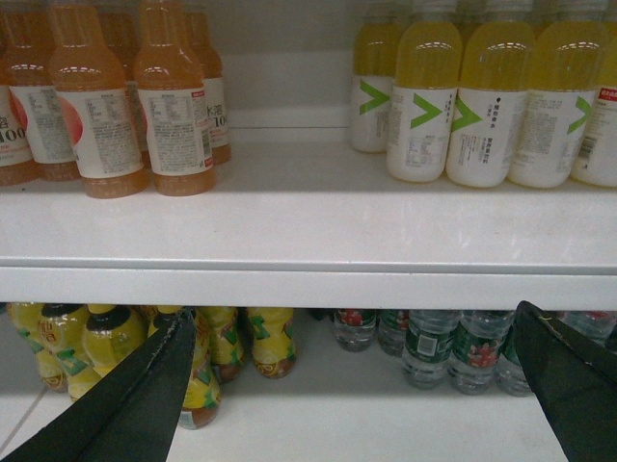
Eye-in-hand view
Prompt: What is the current distance between the fingertips and the orange drinks @ (117,107) in cm? Number only.
Response: 36.8

